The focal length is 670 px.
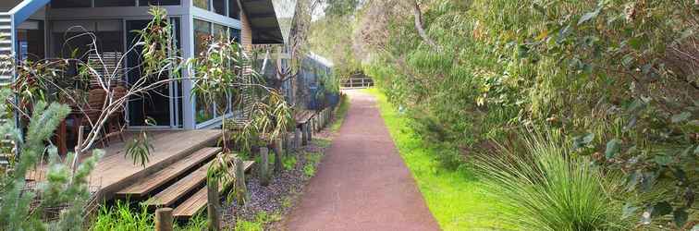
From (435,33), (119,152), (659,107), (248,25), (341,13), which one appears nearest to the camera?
(659,107)

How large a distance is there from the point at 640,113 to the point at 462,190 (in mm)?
5953

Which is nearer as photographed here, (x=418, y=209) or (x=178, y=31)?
(x=418, y=209)

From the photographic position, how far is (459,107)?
9883mm

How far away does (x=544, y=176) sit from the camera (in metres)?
5.18

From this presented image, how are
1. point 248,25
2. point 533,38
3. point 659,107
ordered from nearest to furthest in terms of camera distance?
point 659,107, point 533,38, point 248,25

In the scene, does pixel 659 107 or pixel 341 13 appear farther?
pixel 341 13

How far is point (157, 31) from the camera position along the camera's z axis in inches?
208

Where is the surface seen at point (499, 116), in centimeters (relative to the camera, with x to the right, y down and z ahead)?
(199, 2, 896)

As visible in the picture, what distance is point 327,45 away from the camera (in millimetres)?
28625

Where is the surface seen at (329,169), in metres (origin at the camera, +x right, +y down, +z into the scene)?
(-0.33, 0.90, 11.28)

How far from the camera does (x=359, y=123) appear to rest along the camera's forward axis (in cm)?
2177

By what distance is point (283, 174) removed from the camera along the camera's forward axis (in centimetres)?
1040

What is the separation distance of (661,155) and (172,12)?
8.59 metres

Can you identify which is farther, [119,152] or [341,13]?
[341,13]

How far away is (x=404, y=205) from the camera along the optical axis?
811cm

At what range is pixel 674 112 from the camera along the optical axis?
11.7 ft

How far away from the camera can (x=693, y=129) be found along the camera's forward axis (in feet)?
10.5

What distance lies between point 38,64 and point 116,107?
3.54 ft

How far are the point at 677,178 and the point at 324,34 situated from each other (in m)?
24.4

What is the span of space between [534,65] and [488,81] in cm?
149

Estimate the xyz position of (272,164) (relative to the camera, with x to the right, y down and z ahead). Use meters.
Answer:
(-1.29, 0.81, 11.24)

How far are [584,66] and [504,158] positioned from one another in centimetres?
475
